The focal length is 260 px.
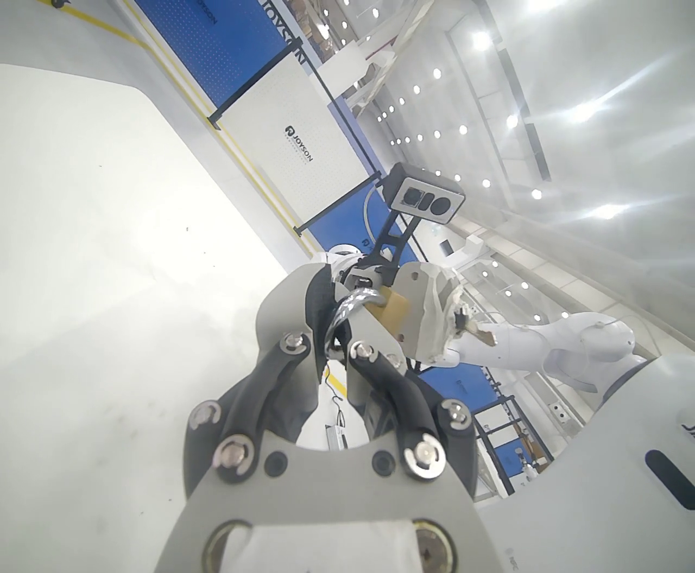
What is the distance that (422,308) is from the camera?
0.155m

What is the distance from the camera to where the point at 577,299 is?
5787 millimetres

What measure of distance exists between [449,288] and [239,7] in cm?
335.4

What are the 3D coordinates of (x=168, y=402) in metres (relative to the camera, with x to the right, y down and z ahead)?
(-0.168, 0.116, 0.249)

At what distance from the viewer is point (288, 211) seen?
309.4 cm

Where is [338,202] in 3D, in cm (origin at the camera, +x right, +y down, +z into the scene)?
(0.9, -97.4, 302.0)

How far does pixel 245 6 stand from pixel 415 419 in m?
3.397

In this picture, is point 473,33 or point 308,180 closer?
point 308,180

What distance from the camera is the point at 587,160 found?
4.693m

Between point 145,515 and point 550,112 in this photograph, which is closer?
point 145,515

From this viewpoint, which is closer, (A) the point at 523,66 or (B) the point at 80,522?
(B) the point at 80,522

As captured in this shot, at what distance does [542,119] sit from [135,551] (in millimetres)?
7435

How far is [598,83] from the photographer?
149.15 inches

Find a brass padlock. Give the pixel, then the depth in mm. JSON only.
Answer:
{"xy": [395, 313], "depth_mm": 178}

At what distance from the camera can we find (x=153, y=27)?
2.201 m

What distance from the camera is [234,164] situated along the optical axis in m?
2.675

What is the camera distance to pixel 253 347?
416 mm

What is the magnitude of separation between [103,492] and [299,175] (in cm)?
305.9
